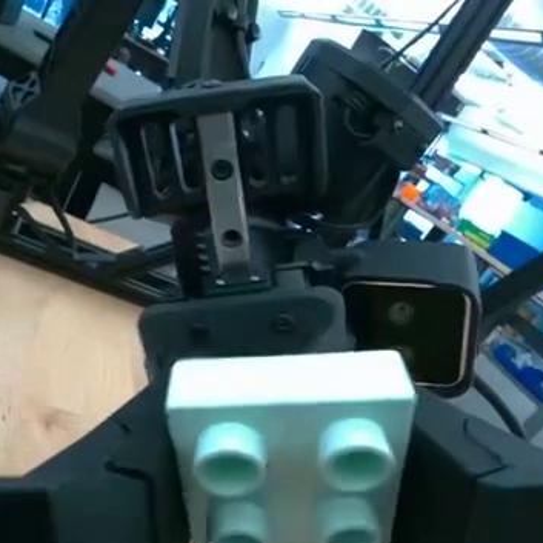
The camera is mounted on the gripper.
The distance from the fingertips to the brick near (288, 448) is 0.039 m.
